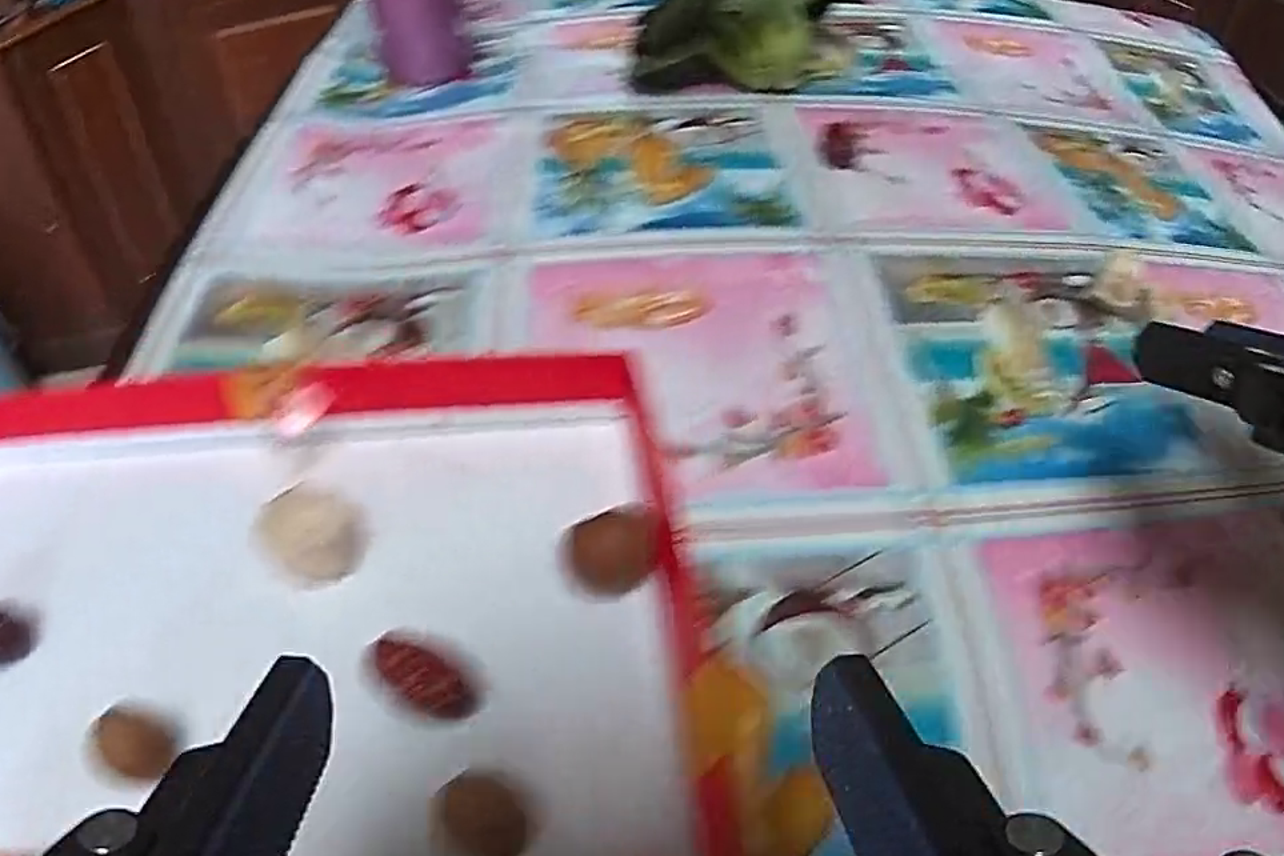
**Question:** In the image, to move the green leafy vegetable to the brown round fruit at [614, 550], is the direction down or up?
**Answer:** Down

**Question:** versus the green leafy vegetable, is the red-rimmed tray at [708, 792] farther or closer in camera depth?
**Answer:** Closer

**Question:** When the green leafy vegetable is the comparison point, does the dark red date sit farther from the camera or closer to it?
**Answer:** Closer

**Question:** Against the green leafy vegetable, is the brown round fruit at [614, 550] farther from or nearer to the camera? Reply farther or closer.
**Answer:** Closer

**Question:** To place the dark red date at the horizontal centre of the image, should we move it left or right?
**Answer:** Right

